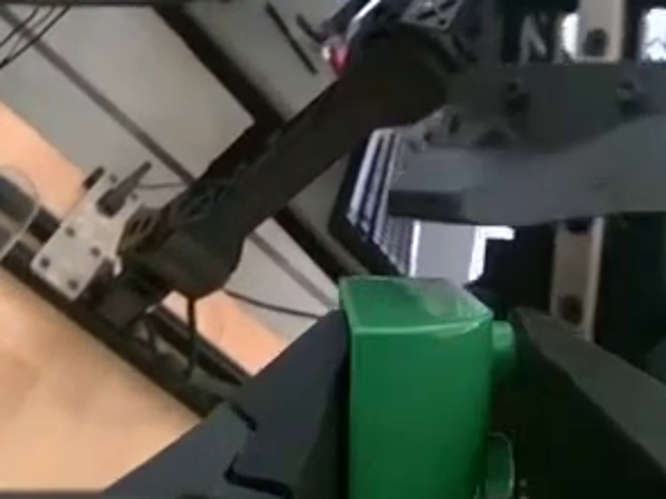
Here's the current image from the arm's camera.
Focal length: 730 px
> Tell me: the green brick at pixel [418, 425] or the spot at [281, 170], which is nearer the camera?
the green brick at pixel [418, 425]
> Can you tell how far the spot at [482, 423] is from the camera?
~9.1 centimeters
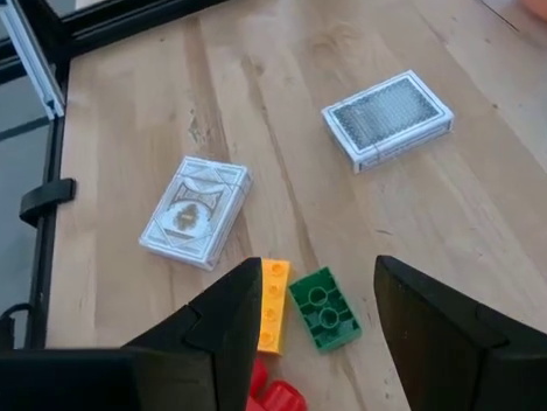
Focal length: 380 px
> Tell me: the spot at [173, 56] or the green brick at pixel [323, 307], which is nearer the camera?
the green brick at pixel [323, 307]
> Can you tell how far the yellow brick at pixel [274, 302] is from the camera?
~25.8 centimeters
